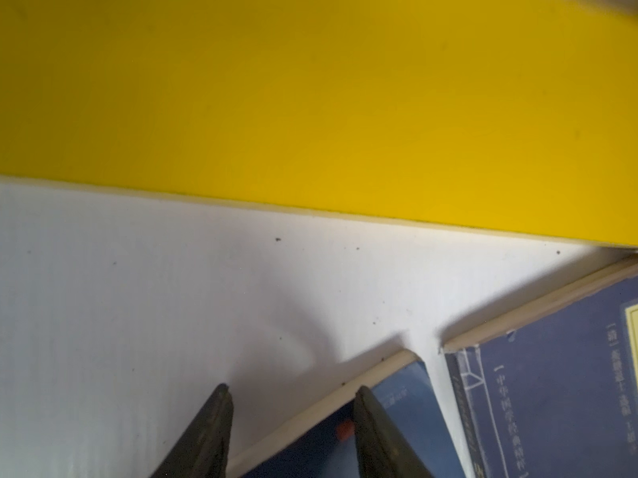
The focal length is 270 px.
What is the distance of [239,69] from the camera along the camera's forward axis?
78mm

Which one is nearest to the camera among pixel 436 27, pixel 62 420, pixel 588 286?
pixel 62 420

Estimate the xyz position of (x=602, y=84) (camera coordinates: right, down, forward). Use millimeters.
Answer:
(108, -56, 116)

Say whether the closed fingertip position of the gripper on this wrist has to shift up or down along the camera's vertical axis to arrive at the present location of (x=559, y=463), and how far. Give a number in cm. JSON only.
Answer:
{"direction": "down", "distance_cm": 3.1}

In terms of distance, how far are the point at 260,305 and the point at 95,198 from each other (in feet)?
0.19

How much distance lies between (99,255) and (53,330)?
0.02 m

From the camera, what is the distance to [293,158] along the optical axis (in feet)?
0.28

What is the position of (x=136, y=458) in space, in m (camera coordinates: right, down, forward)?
(-0.055, 0.061, 0.073)

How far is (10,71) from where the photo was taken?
62 millimetres

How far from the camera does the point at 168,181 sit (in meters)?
0.07

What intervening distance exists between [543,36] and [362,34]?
70 mm

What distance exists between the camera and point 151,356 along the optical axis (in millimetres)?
75

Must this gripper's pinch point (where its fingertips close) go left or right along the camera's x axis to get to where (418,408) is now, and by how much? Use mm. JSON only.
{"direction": "right", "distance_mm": 44}

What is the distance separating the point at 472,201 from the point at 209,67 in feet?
0.32

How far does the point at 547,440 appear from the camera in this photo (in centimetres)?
11.2

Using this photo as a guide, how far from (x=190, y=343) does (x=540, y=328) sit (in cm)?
13.0

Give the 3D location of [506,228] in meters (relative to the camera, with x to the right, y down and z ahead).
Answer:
(0.070, -0.003, 0.108)

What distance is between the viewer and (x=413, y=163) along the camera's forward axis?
0.10m

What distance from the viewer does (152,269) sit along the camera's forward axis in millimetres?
76

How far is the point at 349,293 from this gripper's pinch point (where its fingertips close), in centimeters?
4.0

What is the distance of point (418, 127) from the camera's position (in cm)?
9.5

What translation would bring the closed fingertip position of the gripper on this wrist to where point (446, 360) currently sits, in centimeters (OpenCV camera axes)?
(5.6, -1.0, 1.1)

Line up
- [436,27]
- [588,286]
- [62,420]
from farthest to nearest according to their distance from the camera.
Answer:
[588,286]
[436,27]
[62,420]

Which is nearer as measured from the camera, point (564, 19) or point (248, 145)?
point (248, 145)

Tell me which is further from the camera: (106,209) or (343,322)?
(343,322)

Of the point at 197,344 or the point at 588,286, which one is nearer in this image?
the point at 197,344

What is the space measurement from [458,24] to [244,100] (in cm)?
7.7
